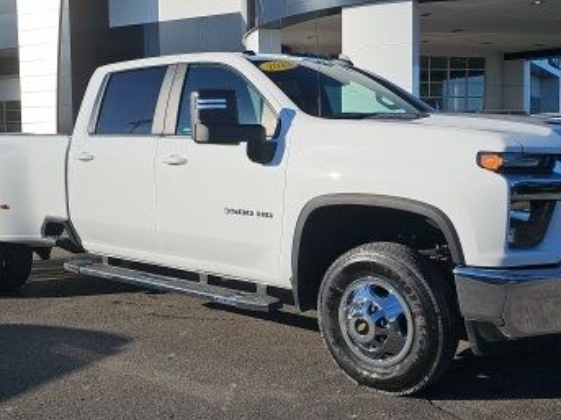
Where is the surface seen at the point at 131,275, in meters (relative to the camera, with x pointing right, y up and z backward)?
(-1.06, -0.47, -5.46)

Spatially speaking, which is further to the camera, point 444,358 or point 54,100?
point 54,100

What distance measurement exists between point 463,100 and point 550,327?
28362 millimetres

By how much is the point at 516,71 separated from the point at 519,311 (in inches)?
1138

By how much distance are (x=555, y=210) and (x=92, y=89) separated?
3.81m

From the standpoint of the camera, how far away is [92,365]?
4.90m

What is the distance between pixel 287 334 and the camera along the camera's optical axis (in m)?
5.49

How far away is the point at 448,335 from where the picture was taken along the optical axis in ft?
13.0

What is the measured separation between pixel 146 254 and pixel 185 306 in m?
1.07

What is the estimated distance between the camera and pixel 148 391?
438 cm

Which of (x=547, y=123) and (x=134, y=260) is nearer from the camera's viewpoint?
(x=547, y=123)

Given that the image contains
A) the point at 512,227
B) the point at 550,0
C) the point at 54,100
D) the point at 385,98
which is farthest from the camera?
the point at 54,100

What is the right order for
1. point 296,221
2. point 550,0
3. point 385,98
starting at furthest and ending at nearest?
point 550,0, point 385,98, point 296,221

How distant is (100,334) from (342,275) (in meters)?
2.21

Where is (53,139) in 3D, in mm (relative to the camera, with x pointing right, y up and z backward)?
(-1848, 576, -6165)

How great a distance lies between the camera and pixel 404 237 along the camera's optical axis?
4561 mm

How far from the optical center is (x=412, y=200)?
13.0 ft

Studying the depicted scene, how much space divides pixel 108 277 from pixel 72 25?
1008 inches

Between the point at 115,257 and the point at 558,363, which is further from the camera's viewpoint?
the point at 115,257

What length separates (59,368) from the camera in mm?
4843

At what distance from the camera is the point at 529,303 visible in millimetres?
3685

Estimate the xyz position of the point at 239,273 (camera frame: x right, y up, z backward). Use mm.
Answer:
(-260, -405, -4857)

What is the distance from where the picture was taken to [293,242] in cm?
445
